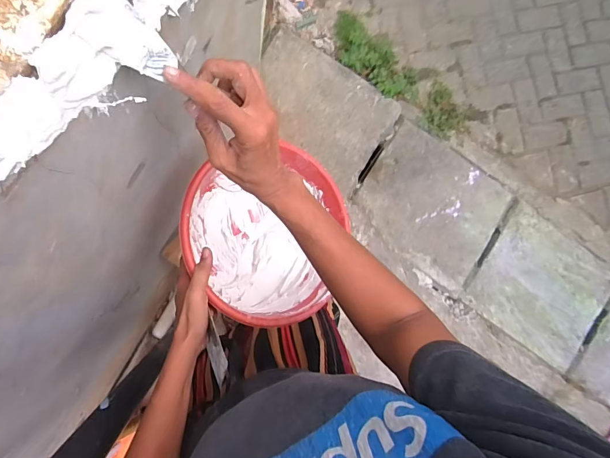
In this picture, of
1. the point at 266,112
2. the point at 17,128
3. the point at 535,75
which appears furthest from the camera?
the point at 535,75

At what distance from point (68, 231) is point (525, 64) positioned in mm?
1828

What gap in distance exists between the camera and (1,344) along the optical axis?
316 millimetres

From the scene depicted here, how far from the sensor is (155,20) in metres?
0.27

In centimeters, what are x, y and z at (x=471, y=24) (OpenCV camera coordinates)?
(65.4, -81.1, 159.7)

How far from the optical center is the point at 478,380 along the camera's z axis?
11.39 inches

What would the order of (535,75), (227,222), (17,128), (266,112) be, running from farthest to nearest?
(535,75) → (227,222) → (266,112) → (17,128)

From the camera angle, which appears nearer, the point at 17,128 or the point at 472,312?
the point at 17,128

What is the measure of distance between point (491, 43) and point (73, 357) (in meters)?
1.77

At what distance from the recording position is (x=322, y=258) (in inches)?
15.66

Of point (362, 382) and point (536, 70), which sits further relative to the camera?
point (536, 70)

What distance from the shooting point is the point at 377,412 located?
0.28 meters

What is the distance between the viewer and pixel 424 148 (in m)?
1.49

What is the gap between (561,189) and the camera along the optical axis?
1.70m

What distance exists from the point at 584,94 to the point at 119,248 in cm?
194.7

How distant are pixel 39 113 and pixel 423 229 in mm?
1420

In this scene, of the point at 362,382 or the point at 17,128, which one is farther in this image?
the point at 362,382

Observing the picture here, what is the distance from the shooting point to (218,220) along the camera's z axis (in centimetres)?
57.7

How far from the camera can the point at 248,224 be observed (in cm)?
60.0

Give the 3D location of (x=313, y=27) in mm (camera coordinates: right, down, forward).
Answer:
(29, -788, 1521)

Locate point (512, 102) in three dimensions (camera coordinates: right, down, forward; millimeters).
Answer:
(826, -509, 1635)

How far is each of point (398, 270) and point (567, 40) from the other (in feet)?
3.76

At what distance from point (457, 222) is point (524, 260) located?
0.32 metres
